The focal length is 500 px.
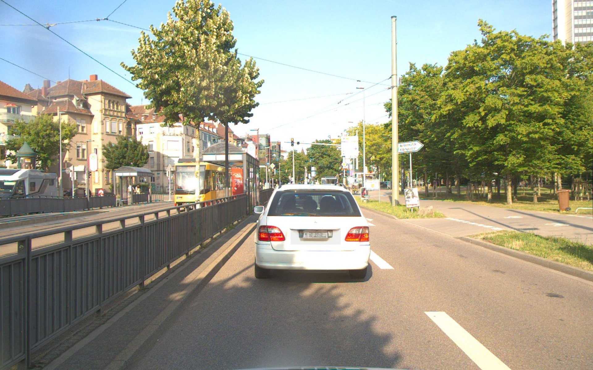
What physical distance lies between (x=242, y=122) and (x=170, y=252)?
628 centimetres

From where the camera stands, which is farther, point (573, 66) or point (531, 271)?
point (573, 66)

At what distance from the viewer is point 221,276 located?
815cm

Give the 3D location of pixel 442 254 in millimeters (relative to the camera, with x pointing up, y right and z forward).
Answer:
(-1487, 3033, 10727)

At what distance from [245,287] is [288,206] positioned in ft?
4.43

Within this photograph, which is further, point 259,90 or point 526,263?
point 259,90

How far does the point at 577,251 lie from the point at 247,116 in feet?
27.5

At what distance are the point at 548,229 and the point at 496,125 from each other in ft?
51.5

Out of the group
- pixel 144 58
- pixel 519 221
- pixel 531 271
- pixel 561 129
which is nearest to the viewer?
pixel 531 271

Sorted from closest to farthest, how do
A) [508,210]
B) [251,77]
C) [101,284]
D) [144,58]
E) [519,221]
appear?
[101,284]
[144,58]
[251,77]
[519,221]
[508,210]

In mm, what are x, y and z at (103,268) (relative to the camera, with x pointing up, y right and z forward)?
(-846, -2046, 5142)

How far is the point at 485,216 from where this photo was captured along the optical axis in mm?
20436

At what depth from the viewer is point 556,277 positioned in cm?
796

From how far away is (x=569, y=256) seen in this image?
9537 mm

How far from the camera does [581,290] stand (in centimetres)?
704

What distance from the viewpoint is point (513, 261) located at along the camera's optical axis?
9.80m

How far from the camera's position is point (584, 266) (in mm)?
8540

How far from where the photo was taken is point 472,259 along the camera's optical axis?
10.0 m

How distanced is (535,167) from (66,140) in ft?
174

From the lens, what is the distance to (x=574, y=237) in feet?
41.4

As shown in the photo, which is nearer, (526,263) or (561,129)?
(526,263)

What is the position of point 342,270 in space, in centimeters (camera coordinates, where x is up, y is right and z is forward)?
(-116, 57, 686)

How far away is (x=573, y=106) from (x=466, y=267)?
22252mm
